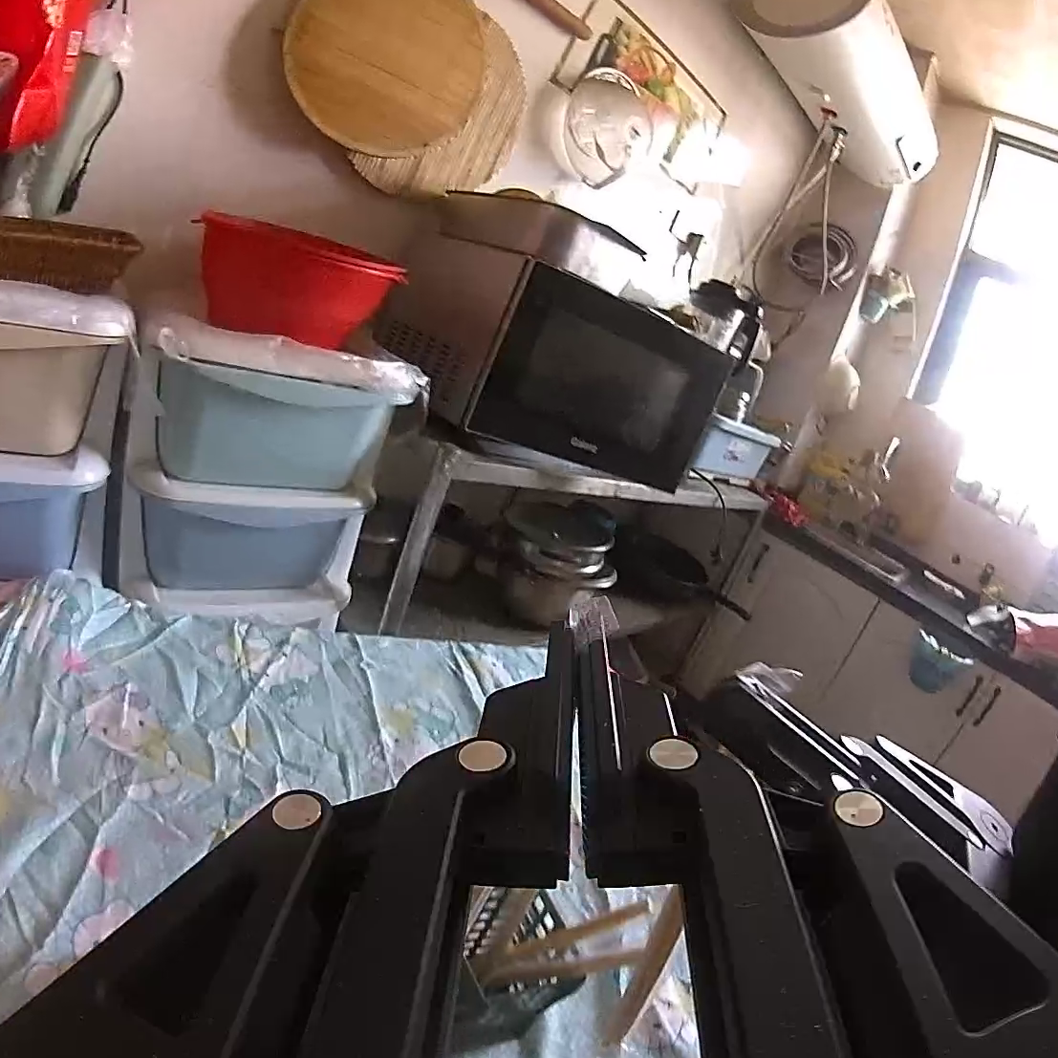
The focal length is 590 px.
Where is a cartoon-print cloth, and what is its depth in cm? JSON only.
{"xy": [117, 736], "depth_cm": 36.1}
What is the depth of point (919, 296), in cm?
183.3
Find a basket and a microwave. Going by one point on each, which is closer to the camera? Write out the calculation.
Basket: pixel (96, 252), depth ~ 43.2 cm
Microwave: pixel (530, 356), depth ~ 79.8 cm
Compare the depths: 43.2 < 79.8
Closer: basket
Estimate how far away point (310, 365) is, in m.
0.589
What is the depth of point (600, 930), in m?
0.259
